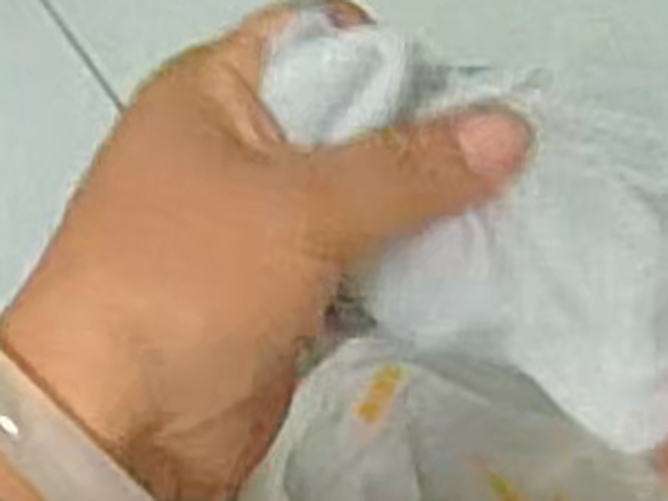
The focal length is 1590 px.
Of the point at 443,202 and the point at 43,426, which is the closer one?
the point at 43,426

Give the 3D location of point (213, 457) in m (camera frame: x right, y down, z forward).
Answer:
(-0.024, 0.041, 0.324)

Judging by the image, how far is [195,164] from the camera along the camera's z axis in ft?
1.051

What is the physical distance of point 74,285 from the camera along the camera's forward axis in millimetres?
311

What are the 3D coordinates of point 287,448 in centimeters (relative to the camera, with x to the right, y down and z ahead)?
(-2.3, 9.6, 78.6)

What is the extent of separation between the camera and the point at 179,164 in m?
0.321

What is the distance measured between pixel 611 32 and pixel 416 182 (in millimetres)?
598

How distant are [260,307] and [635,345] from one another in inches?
3.18

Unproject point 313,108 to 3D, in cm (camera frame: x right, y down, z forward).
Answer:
(-0.4, -3.0, 33.9)

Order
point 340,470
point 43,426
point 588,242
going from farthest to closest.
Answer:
point 340,470 → point 588,242 → point 43,426

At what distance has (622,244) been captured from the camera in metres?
0.331

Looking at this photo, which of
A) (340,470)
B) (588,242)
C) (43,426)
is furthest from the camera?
(340,470)

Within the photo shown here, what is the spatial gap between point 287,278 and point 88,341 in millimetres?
40

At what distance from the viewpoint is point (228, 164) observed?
1.047ft

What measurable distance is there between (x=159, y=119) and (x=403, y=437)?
0.459 m

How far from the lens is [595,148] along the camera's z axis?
33.2 cm

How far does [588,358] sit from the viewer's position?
1.103ft

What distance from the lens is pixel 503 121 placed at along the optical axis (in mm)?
342

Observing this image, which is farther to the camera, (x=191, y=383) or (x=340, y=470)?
(x=340, y=470)

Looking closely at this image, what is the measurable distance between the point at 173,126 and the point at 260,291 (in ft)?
0.139

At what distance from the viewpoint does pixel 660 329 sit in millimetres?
332

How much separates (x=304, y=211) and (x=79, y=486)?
0.068 metres

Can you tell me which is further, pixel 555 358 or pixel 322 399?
pixel 322 399
